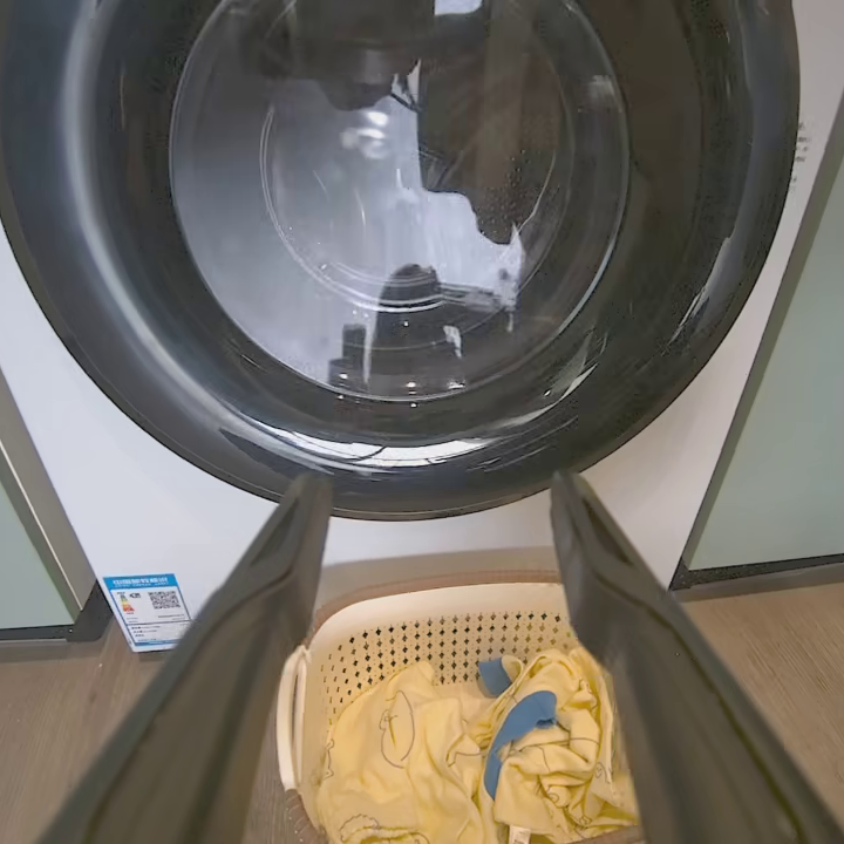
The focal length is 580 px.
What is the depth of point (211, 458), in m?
0.439
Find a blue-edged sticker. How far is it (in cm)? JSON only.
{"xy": [147, 596], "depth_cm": 56.6}
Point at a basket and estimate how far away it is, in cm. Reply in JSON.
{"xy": [449, 623], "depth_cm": 56.5}
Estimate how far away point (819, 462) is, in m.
0.581
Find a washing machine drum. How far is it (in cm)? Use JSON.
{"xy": [392, 218], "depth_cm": 41.4}
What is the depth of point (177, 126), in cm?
34.9
